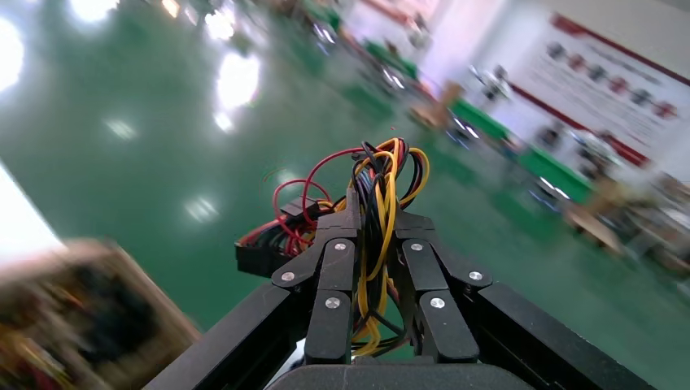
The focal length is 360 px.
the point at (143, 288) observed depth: 46.4 centimetres
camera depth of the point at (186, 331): 46.5 centimetres
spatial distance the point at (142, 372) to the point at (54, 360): 9.1 centimetres
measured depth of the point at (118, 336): 43.1 centimetres
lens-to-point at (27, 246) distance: 65.2 centimetres
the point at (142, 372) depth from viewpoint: 43.2 centimetres
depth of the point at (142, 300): 45.7 centimetres
